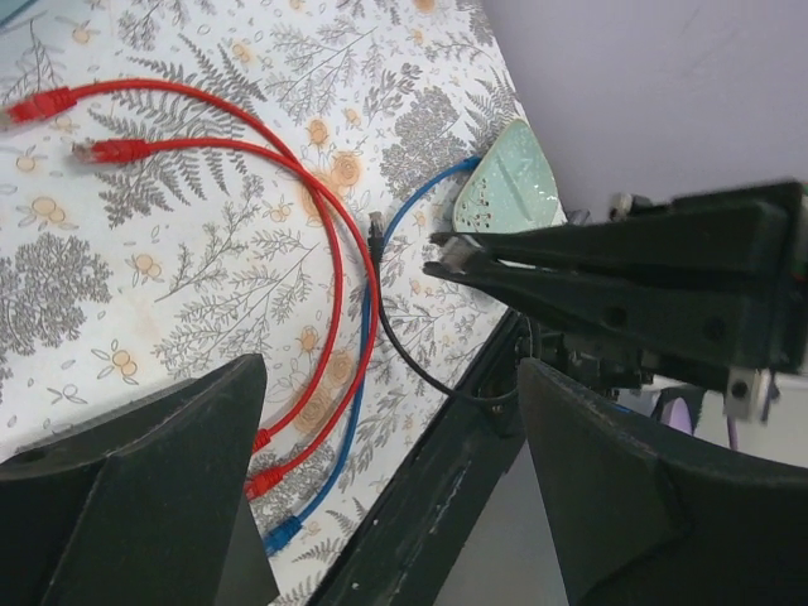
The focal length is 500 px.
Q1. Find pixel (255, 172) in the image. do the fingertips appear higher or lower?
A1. lower

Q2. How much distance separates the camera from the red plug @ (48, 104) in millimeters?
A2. approx. 271 mm

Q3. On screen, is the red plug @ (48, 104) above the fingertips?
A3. yes

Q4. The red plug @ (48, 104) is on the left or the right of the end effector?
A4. left

